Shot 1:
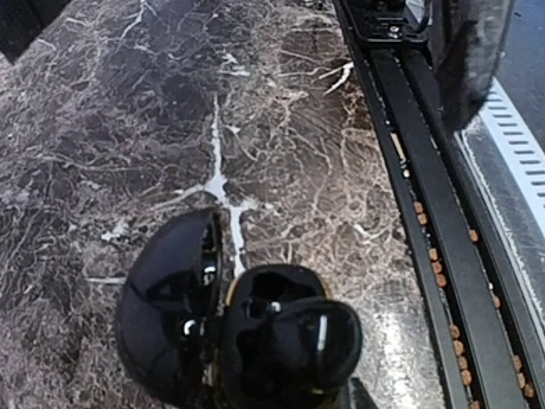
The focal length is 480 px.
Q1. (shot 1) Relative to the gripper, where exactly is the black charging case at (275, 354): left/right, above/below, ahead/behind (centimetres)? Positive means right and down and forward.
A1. [-0.1, -3.3, -1.5]

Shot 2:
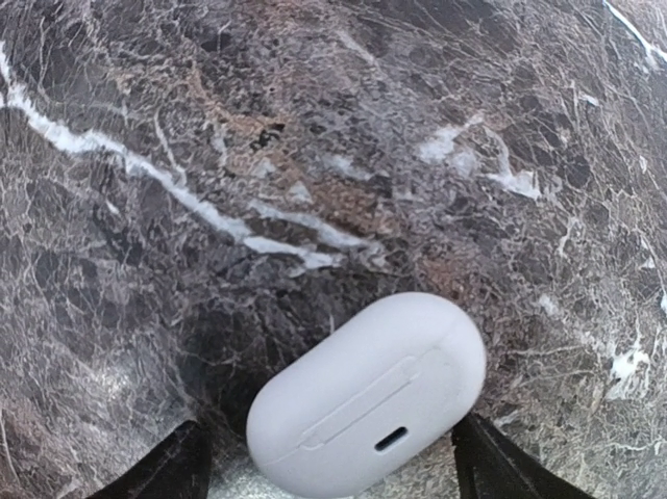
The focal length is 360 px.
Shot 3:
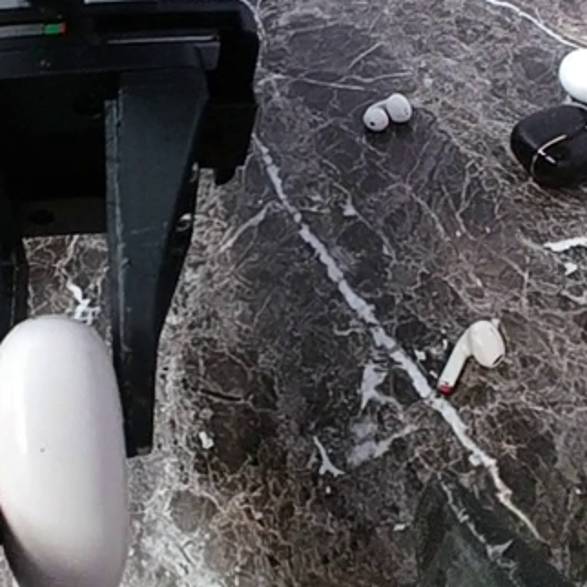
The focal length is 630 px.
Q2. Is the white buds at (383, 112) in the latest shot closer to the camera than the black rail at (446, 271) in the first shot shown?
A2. no

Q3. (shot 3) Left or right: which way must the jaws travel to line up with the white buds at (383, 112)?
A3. right

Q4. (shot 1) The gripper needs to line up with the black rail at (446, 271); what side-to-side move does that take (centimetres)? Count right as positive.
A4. 9.7

